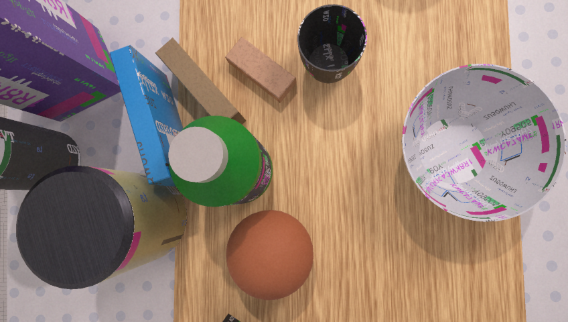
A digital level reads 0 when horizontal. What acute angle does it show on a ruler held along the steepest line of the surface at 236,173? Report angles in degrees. 58°
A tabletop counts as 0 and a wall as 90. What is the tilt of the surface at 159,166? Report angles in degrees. 0°
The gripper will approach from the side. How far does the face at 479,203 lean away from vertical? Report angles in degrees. 26°
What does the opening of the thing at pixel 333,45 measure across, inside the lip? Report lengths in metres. 0.049 m
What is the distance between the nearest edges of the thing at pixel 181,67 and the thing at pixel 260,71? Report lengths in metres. 0.022 m
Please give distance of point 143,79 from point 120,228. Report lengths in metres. 0.112 m
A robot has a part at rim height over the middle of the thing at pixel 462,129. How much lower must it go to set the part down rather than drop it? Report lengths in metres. 0.057 m
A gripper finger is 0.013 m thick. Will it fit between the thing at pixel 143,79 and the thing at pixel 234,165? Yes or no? No
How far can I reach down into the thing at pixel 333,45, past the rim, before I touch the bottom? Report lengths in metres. 0.055 m
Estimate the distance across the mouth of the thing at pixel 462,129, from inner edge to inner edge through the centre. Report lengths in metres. 0.108 m
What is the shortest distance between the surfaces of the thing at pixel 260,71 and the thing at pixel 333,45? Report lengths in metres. 0.011 m
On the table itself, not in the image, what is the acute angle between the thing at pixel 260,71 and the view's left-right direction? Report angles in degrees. 39°
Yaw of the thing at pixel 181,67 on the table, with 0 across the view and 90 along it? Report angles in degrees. 49°
